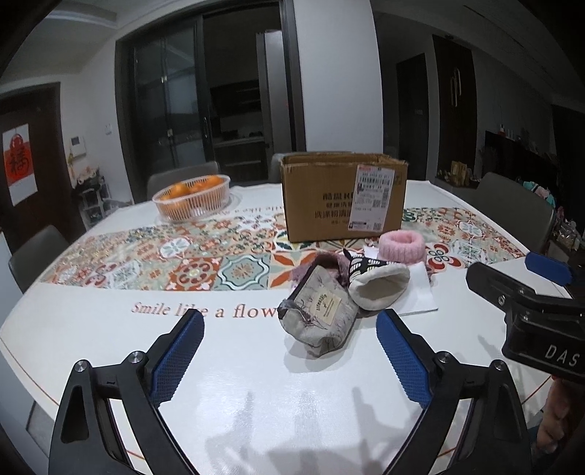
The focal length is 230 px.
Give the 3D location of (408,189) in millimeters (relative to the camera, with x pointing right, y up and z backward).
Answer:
(430, 213, -710)

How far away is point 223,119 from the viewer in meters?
3.180

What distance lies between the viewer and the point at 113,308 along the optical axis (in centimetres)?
29.7

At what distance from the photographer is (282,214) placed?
0.570 m

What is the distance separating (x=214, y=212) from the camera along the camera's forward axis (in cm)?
63.1

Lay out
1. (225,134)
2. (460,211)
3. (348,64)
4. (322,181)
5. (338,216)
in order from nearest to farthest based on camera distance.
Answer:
(322,181) < (338,216) < (460,211) < (348,64) < (225,134)

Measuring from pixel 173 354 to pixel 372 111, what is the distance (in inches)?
69.14

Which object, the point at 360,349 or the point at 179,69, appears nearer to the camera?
the point at 360,349

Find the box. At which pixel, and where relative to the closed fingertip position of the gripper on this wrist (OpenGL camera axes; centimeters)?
[329, 197], offset (7.1, 12.5, -25.6)

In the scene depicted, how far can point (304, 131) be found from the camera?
4.739ft

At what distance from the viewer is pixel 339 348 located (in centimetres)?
23.3

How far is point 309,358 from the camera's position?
0.738ft

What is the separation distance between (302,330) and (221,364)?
0.106 meters

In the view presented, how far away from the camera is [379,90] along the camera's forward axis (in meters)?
1.244

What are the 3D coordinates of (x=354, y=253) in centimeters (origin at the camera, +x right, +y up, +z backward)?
(11.6, -0.9, -39.3)

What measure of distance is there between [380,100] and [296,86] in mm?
616

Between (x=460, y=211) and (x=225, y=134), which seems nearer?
(x=460, y=211)

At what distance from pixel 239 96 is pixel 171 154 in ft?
6.941
